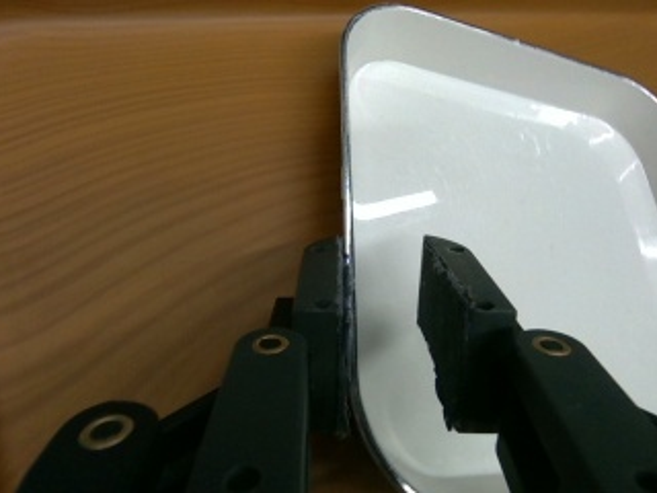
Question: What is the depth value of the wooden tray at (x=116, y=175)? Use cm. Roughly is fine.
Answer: 12

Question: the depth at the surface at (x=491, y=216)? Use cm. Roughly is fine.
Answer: 15

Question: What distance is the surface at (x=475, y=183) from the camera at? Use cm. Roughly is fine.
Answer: 16

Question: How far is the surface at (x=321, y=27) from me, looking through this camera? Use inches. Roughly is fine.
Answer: 6

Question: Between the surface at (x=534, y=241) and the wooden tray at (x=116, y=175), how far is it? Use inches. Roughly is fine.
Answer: 5

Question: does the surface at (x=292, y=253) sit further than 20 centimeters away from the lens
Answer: No.

